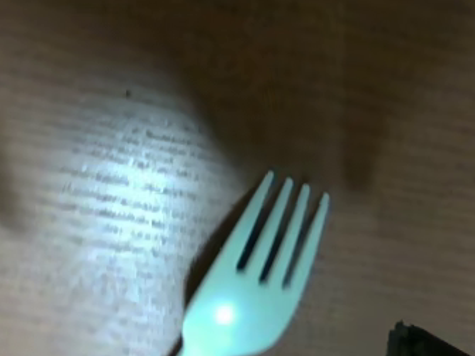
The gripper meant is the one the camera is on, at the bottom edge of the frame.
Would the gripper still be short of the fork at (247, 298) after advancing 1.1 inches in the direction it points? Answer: No.
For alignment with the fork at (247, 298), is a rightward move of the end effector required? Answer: Yes.
